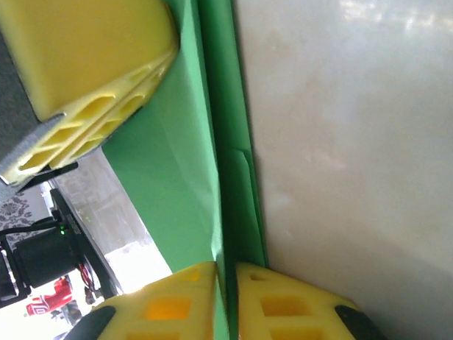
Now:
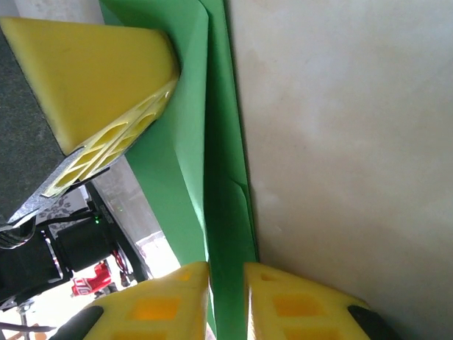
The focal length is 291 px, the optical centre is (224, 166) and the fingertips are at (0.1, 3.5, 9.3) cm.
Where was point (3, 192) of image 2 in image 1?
out of view
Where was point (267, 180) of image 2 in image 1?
[278, 180]
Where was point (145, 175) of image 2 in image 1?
[130, 173]
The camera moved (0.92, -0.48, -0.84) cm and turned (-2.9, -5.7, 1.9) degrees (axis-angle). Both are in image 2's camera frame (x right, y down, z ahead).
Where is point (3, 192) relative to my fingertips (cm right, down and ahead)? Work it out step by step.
Match in image 1: out of view, so can't triangulate
Estimated depth ≈ 8.3 cm
Right of the camera = (x - centre x) × depth / focal length = (3 - 224) × 8.3 / 291 = -6.3 cm
Down from the camera = (y - centre y) × depth / focal length = (192 - 166) × 8.3 / 291 = 0.7 cm
From the fingertips = (right, down, depth) - fingertips = (-6.3, 0.7, 8.3) - (0.1, 3.5, 9.3) = (-6.4, -2.8, -1.0) cm
Between the fingers? no
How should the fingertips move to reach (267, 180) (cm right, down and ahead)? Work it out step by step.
Match in image 1: (278, 180)
Lens distortion: small
With the camera's turn undone = (278, 180) rotated by (2.9, 5.7, -1.9) degrees = (309, 163)
Disparity in x = 309 - 267 = 42 px
Pixels from centre = 309 - 224 = 85 px
Depth = (focal length × move right - pixels from centre × move ahead) / disparity = (291 × 0.92 - 85 × (-0.84)) / 42 = (267.72 - (-71.4)) / 42 = 339.12 / 42 = 8.1 cm
Right of the camera = (x - centre x) × depth / focal length = (267 - 224) × 8.1 / 291 = 1.2 cm
Down from the camera = (y - centre y) × depth / focal length = (180 - 166) × 8.1 / 291 = 0.4 cm
From the fingertips = (right, down, depth) - fingertips = (1.2, 0.4, 8.1) - (0.1, 3.5, 9.3) = (1.1, -3.1, -1.2) cm
Between the fingers? no
